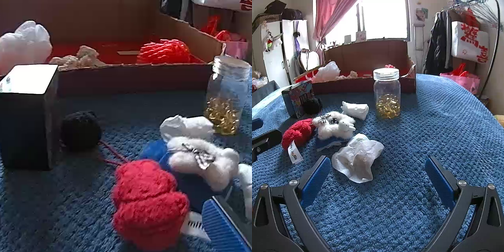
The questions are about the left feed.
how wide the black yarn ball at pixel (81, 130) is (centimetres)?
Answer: 4 cm
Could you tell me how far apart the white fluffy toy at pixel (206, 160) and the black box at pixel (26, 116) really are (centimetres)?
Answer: 13 cm
